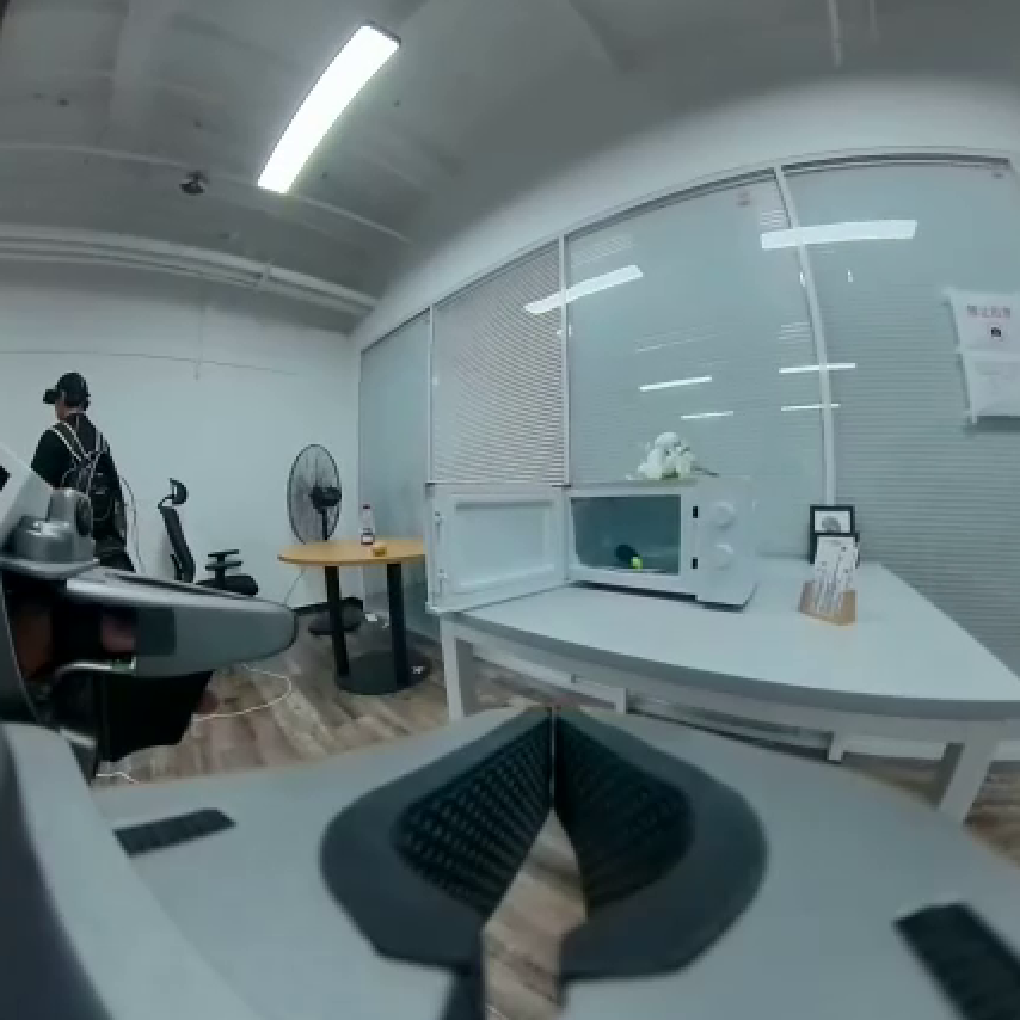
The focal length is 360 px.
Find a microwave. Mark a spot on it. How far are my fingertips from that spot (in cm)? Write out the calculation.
Where the fingertips would meet: at (530, 700), depth: about 10.7 cm
Microwave: at (665, 536), depth: about 101.6 cm
Ahead = object depth - fingertip depth = 101.6 - 10.7 = 90.9 cm
Right of the fingertips: about 33.3 cm
Down from the fingertips: about -3.8 cm
Distance = sqrt(ahead^2 + right^2 + down^2) = sqrt(90.9^2 + 33.3^2 + (-3.8)^2) = 96.9 cm
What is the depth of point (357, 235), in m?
2.266
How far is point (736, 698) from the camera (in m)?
0.402
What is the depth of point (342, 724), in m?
1.351
